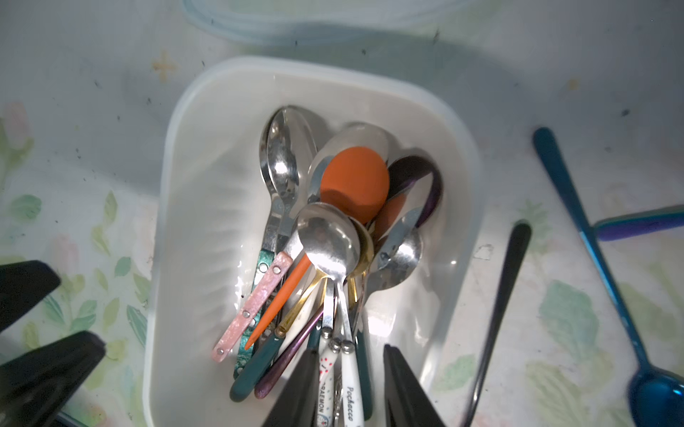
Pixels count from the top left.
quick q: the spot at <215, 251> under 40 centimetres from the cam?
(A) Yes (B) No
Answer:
A
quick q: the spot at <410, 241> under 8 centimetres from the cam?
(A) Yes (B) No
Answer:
B
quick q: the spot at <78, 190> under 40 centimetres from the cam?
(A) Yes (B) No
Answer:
A
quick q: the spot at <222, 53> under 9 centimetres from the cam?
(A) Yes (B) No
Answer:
B
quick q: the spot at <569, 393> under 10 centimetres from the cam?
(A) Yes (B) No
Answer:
B
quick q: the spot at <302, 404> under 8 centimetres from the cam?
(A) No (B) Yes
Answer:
B
